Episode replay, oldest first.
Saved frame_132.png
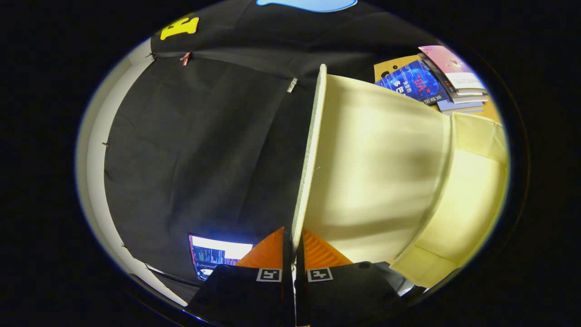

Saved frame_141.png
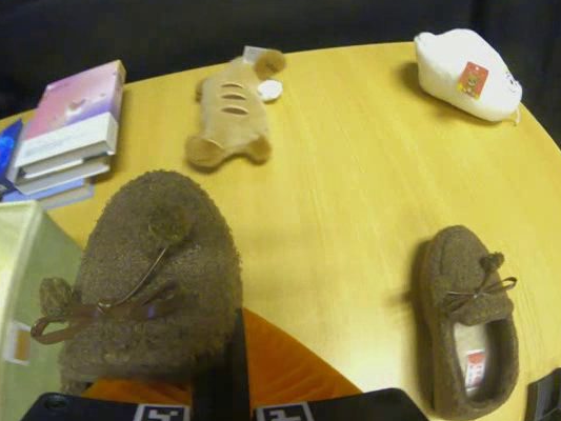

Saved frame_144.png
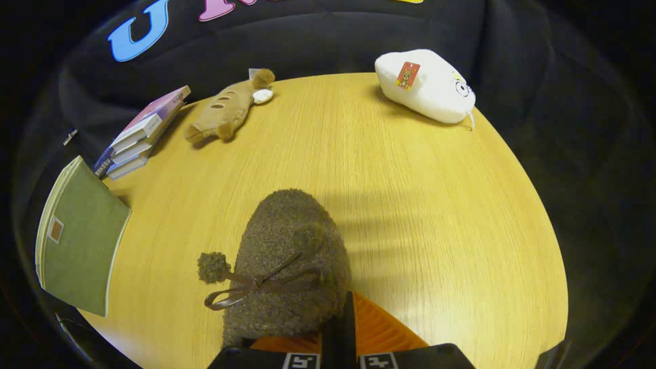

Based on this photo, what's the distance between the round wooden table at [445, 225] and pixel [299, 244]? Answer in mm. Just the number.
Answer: 167
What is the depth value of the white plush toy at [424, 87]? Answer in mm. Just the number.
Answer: 285
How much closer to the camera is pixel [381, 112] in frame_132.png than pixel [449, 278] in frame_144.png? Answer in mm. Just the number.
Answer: 33
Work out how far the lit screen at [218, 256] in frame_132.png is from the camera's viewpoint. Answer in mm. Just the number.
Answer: 567
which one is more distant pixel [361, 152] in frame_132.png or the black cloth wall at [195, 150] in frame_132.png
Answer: black cloth wall at [195, 150] in frame_132.png
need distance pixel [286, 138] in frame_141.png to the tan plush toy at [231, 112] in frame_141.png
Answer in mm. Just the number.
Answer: 96
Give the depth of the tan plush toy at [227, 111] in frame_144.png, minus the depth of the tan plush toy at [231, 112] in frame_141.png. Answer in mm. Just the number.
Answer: -64
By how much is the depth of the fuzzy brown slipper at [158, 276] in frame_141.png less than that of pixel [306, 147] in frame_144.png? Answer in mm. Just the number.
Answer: 208
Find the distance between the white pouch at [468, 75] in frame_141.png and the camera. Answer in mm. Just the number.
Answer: 401
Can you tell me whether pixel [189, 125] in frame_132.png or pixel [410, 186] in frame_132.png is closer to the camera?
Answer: pixel [410, 186] in frame_132.png
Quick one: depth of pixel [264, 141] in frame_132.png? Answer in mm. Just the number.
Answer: 687
